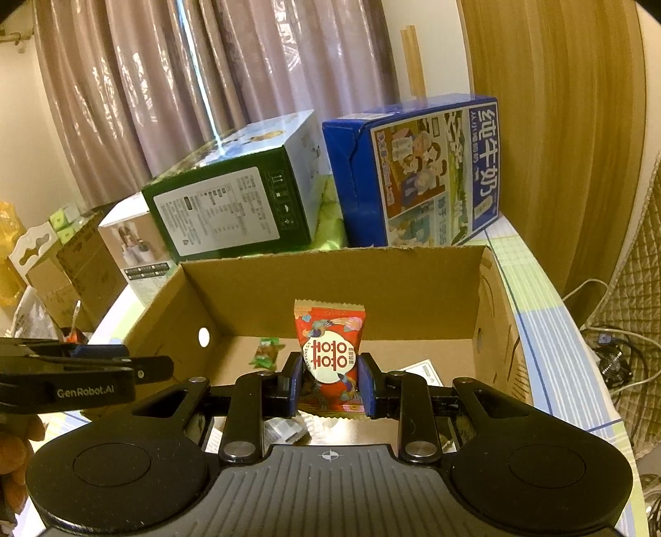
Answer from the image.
the white round label at column 329, row 355 width: 0.9 inches
